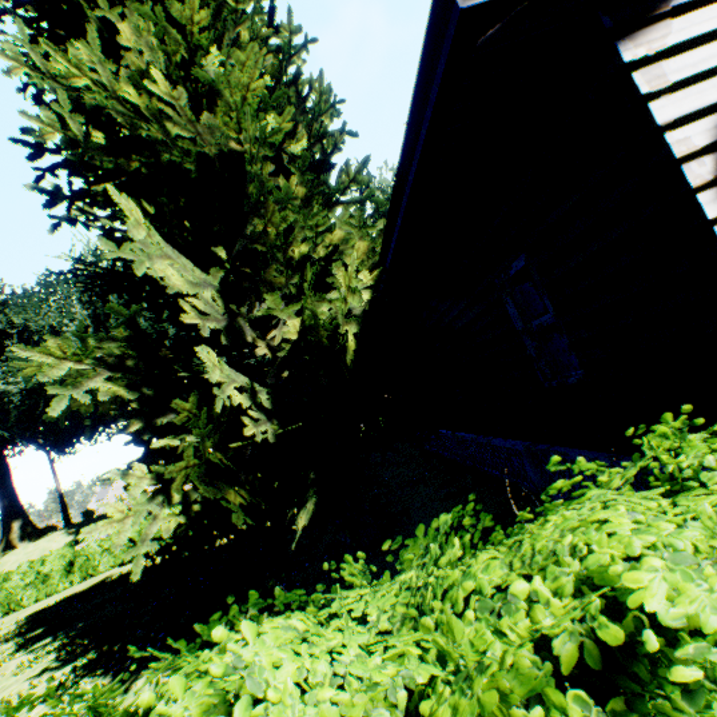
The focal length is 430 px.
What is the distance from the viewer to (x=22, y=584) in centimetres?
2453

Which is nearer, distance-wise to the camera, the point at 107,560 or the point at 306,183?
the point at 306,183

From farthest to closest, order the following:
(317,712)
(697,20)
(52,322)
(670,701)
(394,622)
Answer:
(52,322), (697,20), (394,622), (317,712), (670,701)

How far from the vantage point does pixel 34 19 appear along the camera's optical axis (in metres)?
10.2

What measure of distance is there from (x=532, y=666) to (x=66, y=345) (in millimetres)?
7277

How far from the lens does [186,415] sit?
5.63m

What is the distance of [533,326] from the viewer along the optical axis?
5.42 meters

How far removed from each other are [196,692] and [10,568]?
53.9 metres

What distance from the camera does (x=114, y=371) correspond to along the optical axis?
6.77 meters

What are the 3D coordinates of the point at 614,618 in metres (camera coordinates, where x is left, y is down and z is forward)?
(-0.70, 0.71, 1.14)

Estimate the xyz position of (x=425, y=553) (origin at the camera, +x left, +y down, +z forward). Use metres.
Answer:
(-0.35, 1.01, 2.18)

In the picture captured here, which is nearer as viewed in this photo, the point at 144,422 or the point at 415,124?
the point at 415,124

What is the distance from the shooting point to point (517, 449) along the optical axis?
7.92m

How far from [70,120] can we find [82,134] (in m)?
0.25

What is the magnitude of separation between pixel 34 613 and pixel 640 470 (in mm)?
28051

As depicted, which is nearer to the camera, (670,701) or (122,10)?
(670,701)

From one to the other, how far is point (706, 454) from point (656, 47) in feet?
8.96

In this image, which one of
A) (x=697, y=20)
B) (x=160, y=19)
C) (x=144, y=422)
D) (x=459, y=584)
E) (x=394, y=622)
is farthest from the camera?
(x=160, y=19)

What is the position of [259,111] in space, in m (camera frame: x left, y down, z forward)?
(1.86, -4.68, 8.21)

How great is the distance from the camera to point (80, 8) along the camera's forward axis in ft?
30.5

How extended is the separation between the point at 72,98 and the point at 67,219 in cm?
253

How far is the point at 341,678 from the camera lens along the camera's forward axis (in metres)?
1.26

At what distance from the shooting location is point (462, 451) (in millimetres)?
12236
